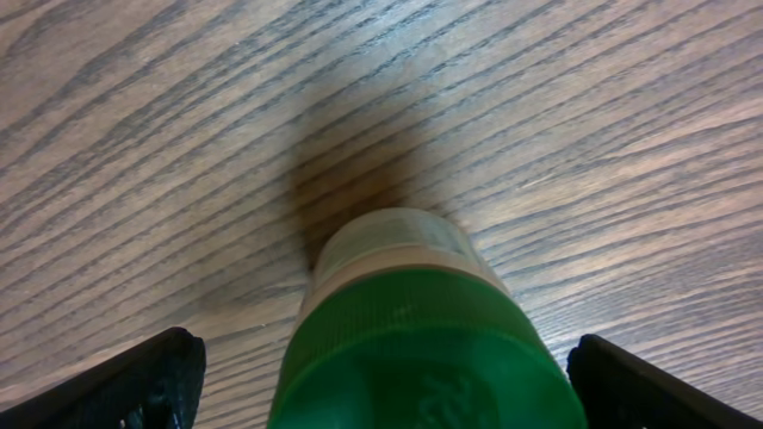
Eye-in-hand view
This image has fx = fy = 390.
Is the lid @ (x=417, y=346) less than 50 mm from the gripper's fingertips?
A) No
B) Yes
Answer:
B)
